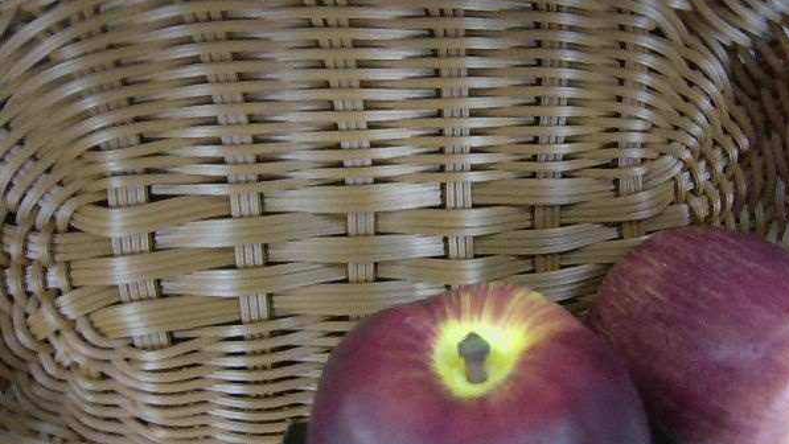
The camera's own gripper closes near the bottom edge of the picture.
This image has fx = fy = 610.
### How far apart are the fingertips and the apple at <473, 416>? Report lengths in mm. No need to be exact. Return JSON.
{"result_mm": 40}

